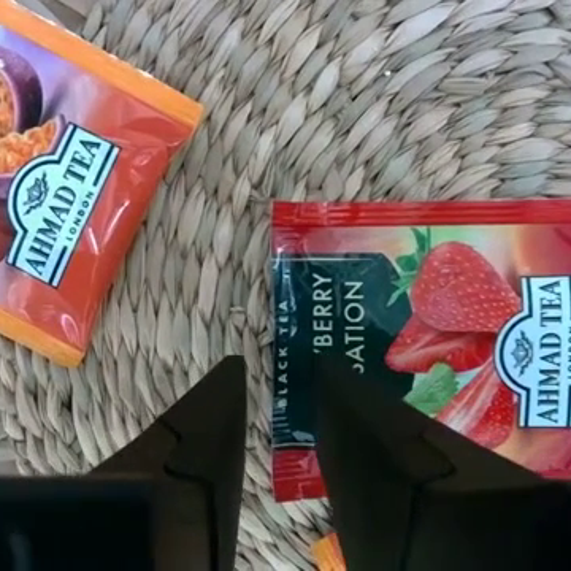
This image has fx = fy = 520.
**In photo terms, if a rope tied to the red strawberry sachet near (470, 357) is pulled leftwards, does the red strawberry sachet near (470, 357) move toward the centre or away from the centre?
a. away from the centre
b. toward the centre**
b.

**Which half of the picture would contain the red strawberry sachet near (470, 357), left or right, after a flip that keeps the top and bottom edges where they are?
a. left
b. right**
a.

